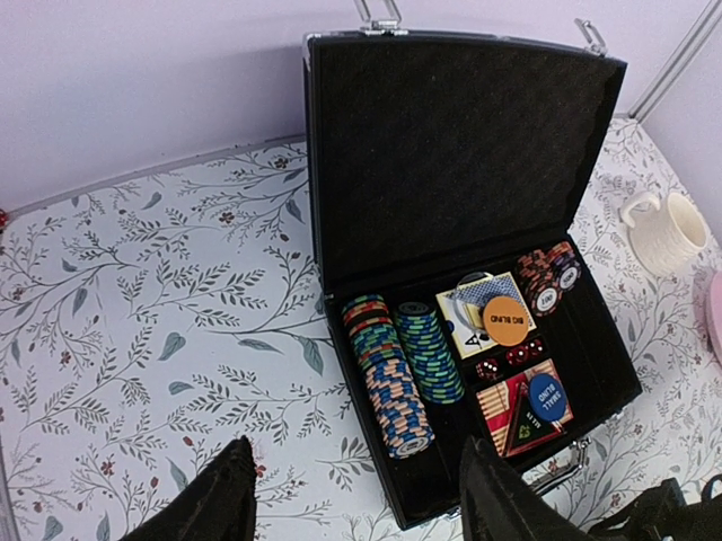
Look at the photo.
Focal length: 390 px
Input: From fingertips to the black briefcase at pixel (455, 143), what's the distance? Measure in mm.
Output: The gap is 245 mm.
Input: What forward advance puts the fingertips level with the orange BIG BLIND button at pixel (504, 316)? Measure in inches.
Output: 8.7 in.
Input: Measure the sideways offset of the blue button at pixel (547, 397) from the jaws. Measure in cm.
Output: Best guess: 17.1 cm to the right.
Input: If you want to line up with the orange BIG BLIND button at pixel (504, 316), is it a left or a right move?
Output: My answer: right.
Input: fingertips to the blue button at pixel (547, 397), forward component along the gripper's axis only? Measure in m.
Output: 0.163 m along the approach axis.
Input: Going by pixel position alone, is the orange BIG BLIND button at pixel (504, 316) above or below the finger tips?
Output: In the photo, the orange BIG BLIND button at pixel (504, 316) is above the finger tips.
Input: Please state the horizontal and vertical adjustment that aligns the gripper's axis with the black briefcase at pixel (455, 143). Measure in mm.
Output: To center the black briefcase at pixel (455, 143) on the tool axis, the gripper moves 73 mm to the right and 51 mm up.
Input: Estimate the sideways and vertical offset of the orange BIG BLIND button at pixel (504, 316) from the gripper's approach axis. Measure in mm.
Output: Move 135 mm to the right and 99 mm down.
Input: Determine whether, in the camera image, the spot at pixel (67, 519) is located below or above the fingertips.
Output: The spot at pixel (67, 519) appears below the fingertips in the camera image.
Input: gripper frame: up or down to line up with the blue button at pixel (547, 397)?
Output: In the tool frame, pointing straight at the blue button at pixel (547, 397) requires the gripper to move down.
